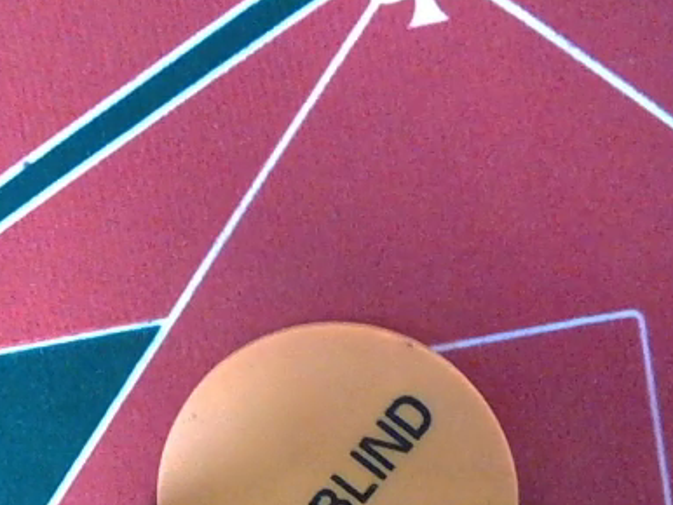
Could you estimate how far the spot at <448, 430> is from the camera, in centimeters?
8.8 centimeters
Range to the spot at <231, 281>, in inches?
3.6 inches
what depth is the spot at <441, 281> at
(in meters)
0.092 meters
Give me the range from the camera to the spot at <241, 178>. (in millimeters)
93 millimeters
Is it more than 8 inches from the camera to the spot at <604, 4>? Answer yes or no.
No
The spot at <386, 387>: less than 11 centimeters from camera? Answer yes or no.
Yes
